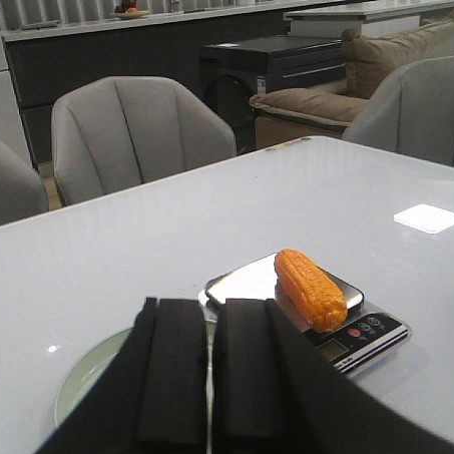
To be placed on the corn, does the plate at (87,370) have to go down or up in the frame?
up
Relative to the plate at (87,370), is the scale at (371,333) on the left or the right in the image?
right
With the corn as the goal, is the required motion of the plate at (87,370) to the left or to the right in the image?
right
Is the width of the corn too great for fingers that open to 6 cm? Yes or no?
No.
